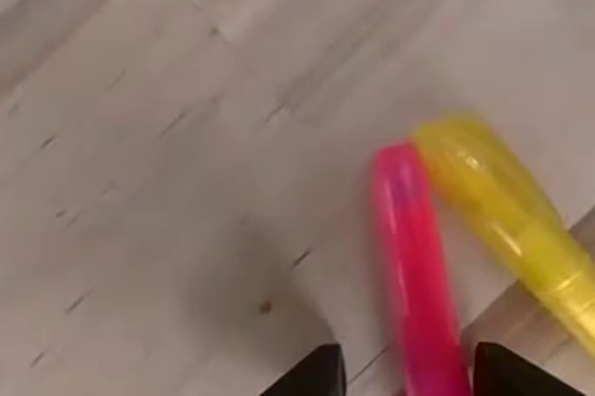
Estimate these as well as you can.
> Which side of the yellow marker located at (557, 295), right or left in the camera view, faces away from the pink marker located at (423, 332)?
Right
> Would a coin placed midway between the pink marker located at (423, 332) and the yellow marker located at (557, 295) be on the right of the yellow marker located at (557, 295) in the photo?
No
